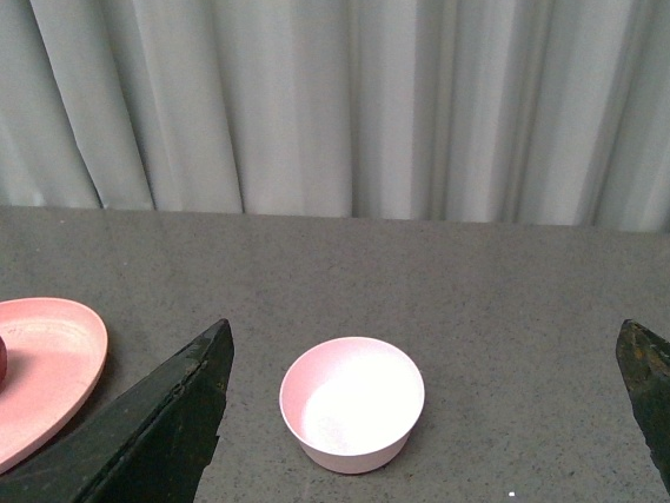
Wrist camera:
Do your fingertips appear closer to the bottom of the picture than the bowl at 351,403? No.
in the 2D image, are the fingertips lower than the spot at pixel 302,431 No.
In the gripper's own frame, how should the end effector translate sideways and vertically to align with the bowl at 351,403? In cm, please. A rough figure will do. Left by 3 centimeters / down by 29 centimeters.
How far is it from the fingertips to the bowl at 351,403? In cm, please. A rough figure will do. About 36 centimeters.
